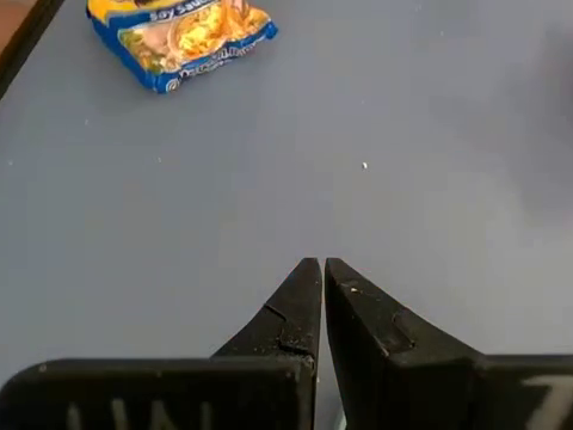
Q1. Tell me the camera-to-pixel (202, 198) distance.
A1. 29.4 centimetres.

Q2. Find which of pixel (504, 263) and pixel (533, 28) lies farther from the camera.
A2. Pixel (533, 28).

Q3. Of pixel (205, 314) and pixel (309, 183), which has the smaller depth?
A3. Pixel (205, 314).

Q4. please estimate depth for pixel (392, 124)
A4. 34.4 centimetres.

